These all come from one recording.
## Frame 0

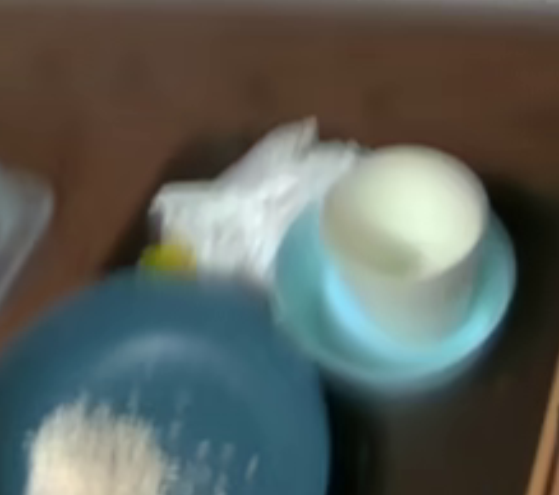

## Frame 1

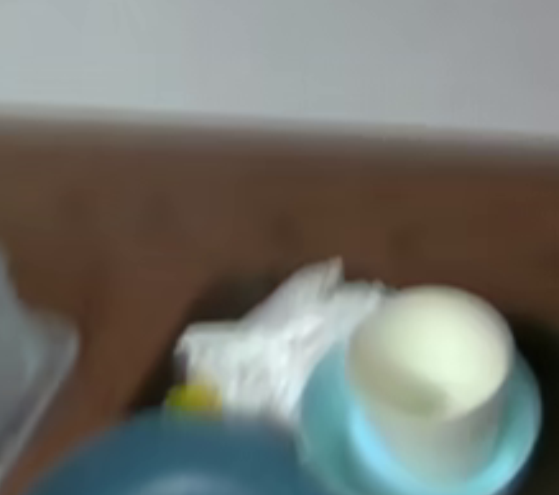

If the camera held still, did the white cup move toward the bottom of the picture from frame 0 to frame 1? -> Yes
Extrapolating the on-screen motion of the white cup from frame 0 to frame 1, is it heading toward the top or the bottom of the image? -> The bottom
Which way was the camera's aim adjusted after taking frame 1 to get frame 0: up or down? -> Down
